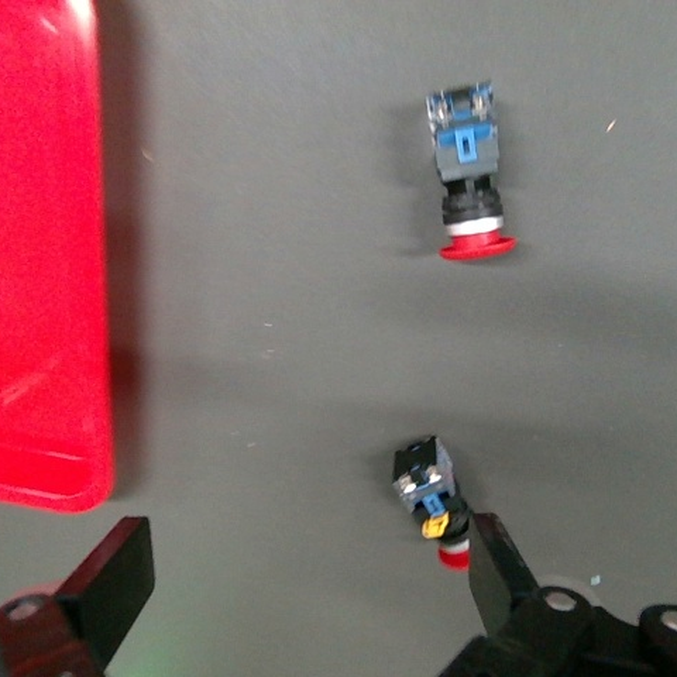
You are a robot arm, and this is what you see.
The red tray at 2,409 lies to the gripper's left.
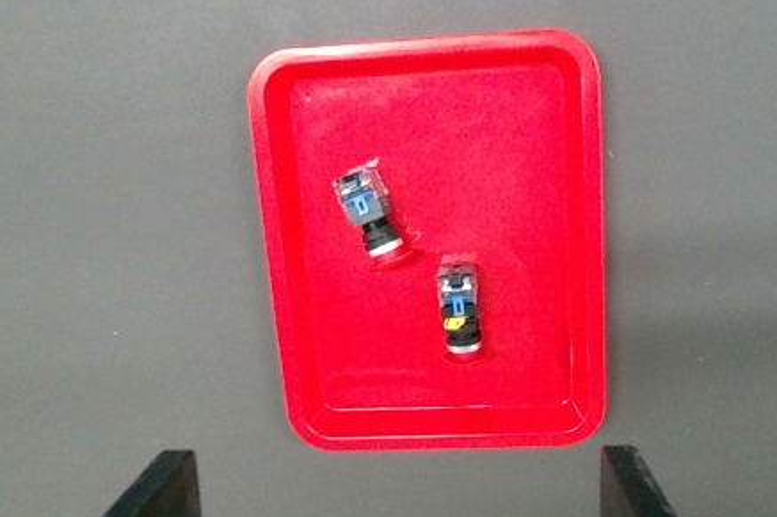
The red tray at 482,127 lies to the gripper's right.
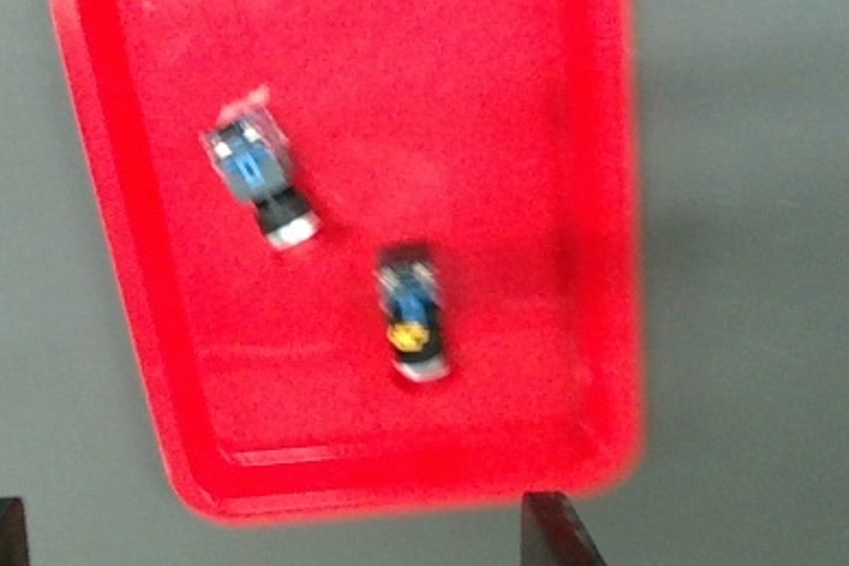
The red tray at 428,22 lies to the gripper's right.
